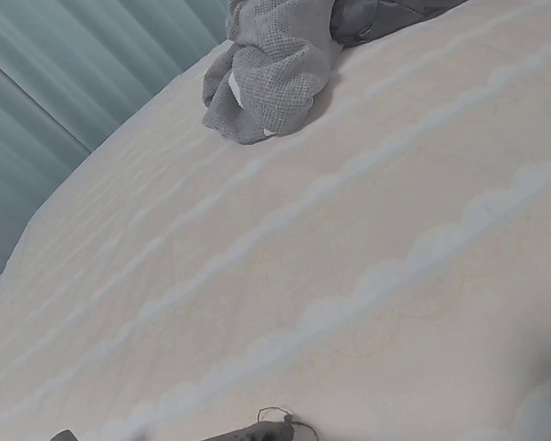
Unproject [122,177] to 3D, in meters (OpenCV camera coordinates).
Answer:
(-0.258, -0.082, 0.508)

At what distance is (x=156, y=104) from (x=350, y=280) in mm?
890

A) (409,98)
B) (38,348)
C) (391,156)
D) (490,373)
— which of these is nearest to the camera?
(490,373)

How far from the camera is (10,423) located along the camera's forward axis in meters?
0.22

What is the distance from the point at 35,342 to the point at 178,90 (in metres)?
0.69

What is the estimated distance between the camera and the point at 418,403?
0.09m

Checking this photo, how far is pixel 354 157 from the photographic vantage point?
19.6 centimetres

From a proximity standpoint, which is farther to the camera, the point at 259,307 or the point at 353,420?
the point at 259,307

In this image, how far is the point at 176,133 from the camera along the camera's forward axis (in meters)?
0.48

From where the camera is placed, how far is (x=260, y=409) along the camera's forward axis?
0.373 ft

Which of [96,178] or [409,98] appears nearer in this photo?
[409,98]

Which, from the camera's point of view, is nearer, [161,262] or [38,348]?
[161,262]

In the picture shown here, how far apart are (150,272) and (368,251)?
0.564ft

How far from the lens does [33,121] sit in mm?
1273

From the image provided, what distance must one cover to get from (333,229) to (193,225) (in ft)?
0.41

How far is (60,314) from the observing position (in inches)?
11.66

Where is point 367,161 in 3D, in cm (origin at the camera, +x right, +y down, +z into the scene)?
(5.4, -3.5, 18.7)

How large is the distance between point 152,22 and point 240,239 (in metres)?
1.39

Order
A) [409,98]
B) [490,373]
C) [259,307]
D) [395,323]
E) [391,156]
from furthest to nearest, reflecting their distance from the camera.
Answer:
[409,98] > [391,156] > [259,307] > [395,323] > [490,373]

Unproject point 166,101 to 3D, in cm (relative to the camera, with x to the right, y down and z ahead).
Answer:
(-27.7, -31.8, 79.3)

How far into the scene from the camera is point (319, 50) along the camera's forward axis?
27.5cm

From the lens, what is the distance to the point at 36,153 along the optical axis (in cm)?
135.9
